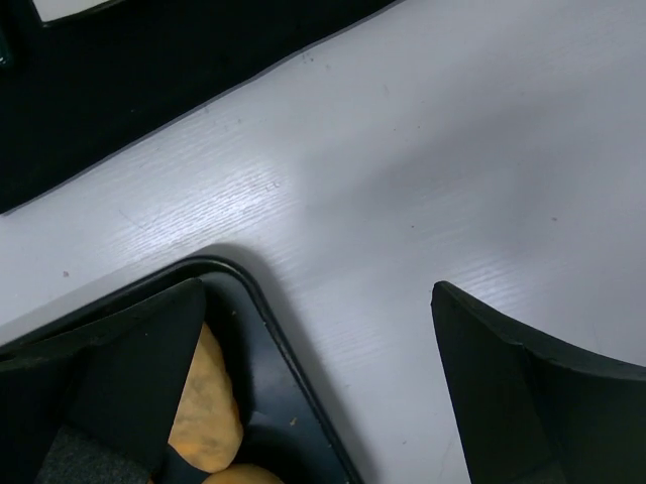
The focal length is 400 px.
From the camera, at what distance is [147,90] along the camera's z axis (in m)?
0.237

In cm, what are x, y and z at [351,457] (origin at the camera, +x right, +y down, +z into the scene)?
(1.5, 16.4, 29.5)

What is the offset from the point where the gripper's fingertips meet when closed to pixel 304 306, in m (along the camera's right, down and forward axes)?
(-0.013, 0.027, 0.123)

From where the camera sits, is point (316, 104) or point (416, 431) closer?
point (316, 104)

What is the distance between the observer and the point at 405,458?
29.4cm

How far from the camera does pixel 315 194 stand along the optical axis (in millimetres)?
257

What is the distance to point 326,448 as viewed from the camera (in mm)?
294

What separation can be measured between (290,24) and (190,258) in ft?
0.502

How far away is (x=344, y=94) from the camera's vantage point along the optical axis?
0.243 metres

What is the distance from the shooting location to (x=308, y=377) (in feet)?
0.928

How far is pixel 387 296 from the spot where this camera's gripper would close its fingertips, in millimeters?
128

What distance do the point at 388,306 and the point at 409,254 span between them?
0.126 ft

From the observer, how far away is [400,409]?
0.936 feet

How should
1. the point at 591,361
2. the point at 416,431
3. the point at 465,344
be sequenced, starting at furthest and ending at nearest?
1. the point at 416,431
2. the point at 465,344
3. the point at 591,361

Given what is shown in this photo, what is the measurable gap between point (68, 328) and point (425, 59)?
0.296 meters

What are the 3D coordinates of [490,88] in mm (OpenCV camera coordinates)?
(96, -92, 238)

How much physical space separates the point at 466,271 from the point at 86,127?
0.259m

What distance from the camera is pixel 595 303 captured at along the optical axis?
0.861 feet

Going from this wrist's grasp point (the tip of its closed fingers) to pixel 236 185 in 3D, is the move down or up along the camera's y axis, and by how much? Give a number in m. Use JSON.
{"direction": "up", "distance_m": 0.054}

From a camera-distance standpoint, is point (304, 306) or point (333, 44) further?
point (304, 306)

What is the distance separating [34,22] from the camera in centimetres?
23.3

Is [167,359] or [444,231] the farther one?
[444,231]

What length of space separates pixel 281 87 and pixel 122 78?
95 mm

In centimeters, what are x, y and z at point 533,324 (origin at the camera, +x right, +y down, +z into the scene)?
(13.7, 5.8, 26.7)

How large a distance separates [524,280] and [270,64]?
213mm

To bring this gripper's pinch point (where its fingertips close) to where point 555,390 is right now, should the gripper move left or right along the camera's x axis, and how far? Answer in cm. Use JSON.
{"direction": "right", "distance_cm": 4.4}

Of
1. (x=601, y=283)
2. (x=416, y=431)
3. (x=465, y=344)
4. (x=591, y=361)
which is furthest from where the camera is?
(x=416, y=431)
